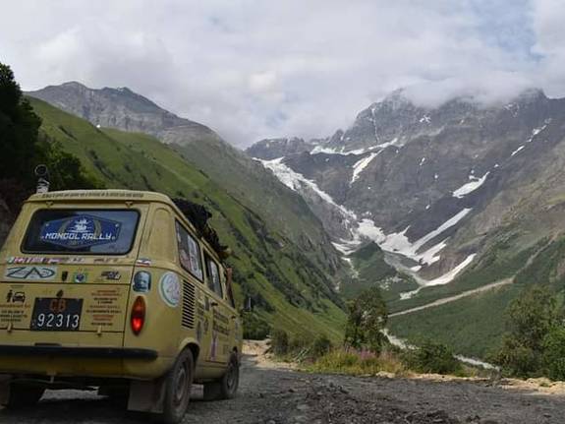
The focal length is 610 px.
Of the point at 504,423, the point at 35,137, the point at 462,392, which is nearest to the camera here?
the point at 504,423

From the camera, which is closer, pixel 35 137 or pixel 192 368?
pixel 192 368

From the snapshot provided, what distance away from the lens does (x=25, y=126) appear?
3976cm

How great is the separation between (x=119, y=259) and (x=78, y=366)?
1365 millimetres

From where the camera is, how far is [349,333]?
48964mm

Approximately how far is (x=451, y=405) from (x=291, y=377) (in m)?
8.75

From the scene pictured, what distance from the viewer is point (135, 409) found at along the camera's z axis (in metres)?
7.49

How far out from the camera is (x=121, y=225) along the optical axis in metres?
8.10

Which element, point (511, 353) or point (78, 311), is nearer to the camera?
point (78, 311)

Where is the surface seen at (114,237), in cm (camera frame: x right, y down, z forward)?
(-219, 33, 801)

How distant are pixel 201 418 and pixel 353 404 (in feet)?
8.20

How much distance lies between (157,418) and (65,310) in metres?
1.82

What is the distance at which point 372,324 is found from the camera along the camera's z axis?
160 feet

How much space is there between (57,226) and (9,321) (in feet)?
4.55

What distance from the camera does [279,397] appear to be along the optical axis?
456 inches

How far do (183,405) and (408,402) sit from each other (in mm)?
4704

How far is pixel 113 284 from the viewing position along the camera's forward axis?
7.47 m

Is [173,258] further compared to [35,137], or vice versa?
[35,137]

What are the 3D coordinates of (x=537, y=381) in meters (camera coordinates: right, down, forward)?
(7.99, 5.29, 19.17)

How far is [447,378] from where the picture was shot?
2070 centimetres

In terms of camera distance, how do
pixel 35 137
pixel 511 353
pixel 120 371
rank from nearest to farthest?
pixel 120 371 < pixel 35 137 < pixel 511 353

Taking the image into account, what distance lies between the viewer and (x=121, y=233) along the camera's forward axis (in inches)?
316

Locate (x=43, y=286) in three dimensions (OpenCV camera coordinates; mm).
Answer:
(-2933, 918, 7534)
